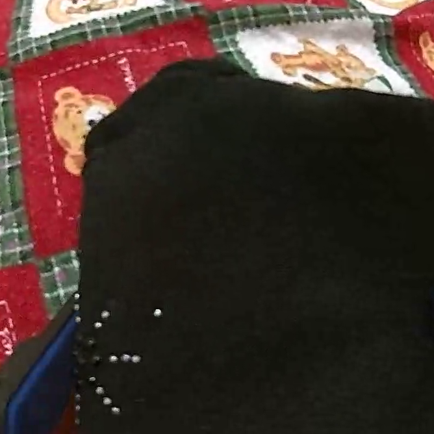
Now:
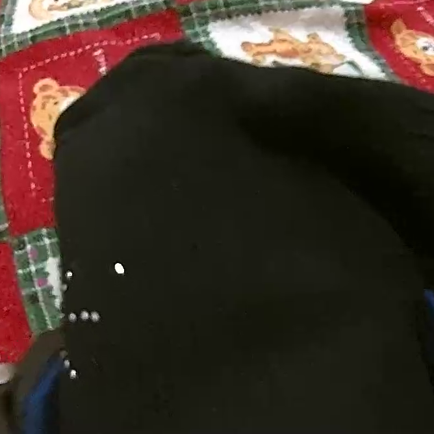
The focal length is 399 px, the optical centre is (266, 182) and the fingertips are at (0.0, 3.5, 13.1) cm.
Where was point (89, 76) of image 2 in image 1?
[114, 87]
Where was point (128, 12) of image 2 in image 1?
[154, 17]
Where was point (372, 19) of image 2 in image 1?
[400, 31]
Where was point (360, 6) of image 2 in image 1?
[388, 19]
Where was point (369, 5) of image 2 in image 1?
[397, 17]
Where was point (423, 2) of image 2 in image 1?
out of view
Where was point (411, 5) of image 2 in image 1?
out of view
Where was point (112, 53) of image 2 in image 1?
[137, 62]
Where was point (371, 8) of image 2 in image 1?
[399, 21]
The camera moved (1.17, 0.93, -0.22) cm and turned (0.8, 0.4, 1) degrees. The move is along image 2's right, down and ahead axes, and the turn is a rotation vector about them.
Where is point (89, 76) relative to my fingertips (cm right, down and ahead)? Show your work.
Same point in image 1: (114, 87)
Lens distortion: too large to triangulate
Depth ≈ 15.6 cm
Right of the camera ≈ -7.7 cm
Down from the camera ≈ -4.6 cm
Offset = (right, down, depth) - fingertips = (-7.7, -4.6, 15.6) - (0.0, 3.5, 13.1) = (-7.7, -8.1, 2.5) cm
Between the fingers? no
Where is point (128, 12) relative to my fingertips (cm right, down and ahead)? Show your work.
Same point in image 1: (154, 17)
Lens distortion: too large to triangulate
Depth ≈ 17.3 cm
Right of the camera ≈ -6.7 cm
Down from the camera ≈ -8.3 cm
Offset = (right, down, depth) - fingertips = (-6.7, -8.3, 17.3) - (0.0, 3.5, 13.1) = (-6.7, -11.8, 4.2) cm
Between the fingers? no
